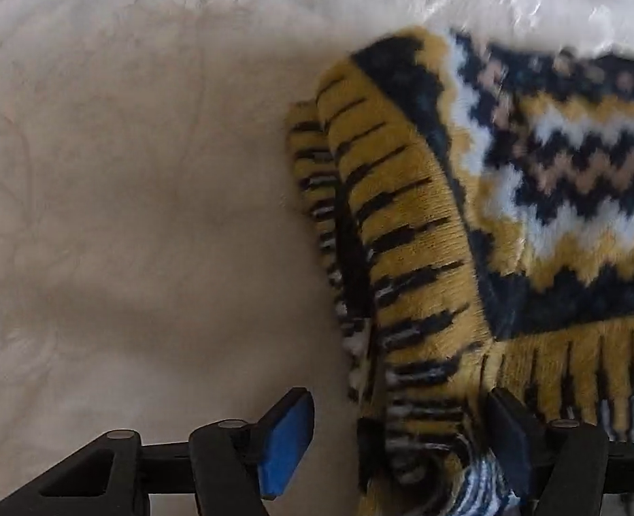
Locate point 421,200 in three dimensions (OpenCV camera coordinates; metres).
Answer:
(0.033, -0.019, 0.160)

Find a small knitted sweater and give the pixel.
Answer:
(577, 199)

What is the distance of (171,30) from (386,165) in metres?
0.143

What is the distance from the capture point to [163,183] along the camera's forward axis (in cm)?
19.2

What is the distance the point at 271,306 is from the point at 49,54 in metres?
0.176

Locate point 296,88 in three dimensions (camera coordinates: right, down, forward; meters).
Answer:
(-0.011, -0.076, 0.221)

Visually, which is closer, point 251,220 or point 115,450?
point 115,450

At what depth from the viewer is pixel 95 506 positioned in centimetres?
6.8

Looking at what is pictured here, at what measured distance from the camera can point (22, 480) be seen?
0.137m

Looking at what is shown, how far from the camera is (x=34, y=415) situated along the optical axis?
148 millimetres

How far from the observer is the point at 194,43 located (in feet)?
0.747

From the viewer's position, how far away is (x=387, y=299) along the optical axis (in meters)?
0.153

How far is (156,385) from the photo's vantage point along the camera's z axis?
0.523 ft

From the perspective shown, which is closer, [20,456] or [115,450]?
[115,450]

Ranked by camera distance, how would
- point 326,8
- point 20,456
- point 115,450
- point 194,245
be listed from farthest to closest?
point 326,8
point 194,245
point 20,456
point 115,450

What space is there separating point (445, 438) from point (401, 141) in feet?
0.321

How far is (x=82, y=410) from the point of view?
15.2 centimetres

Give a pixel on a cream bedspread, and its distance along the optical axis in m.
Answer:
[65, 169], 0.189 m

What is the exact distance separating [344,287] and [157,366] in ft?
0.229
